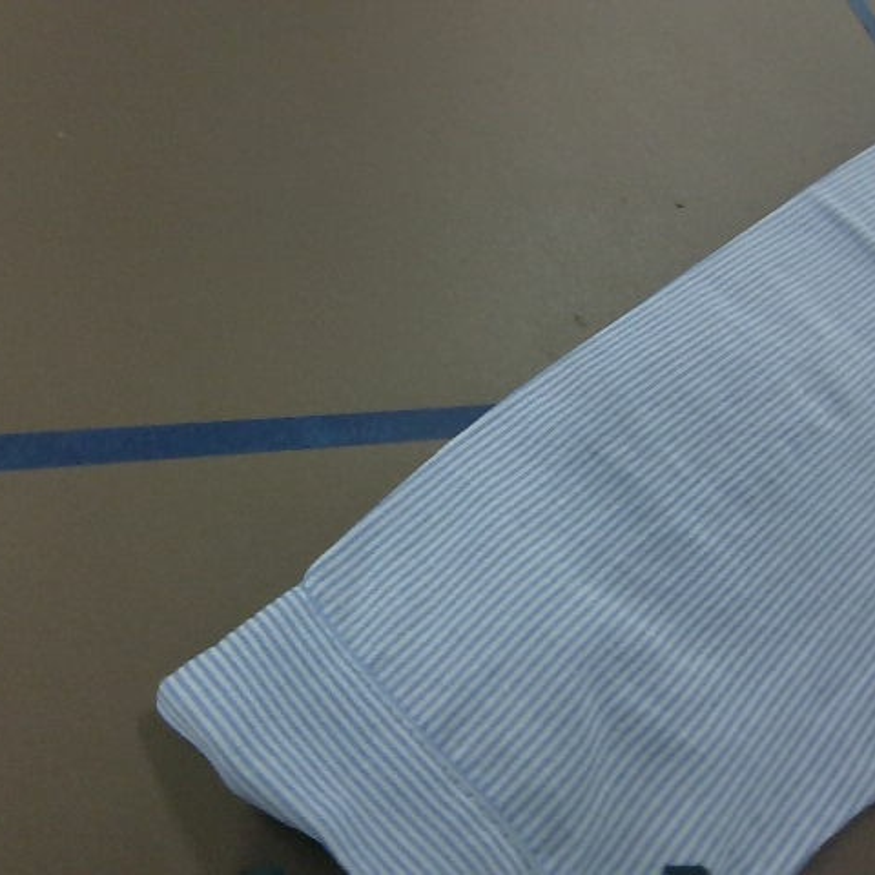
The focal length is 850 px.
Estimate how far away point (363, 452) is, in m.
0.22
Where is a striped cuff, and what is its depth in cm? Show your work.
Position in the image: (296, 728)
Edges: (292, 824), (411, 724)
Apparent span = √((411 − 292)² + (824 − 724)²) = 155 px
Actual span ≈ 3.1 cm
Distance = focal length × actual span ÷ apparent span = 850 × 3.1 ÷ 155 = 17.0 cm
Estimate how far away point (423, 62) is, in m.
0.30
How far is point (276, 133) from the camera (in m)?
0.27
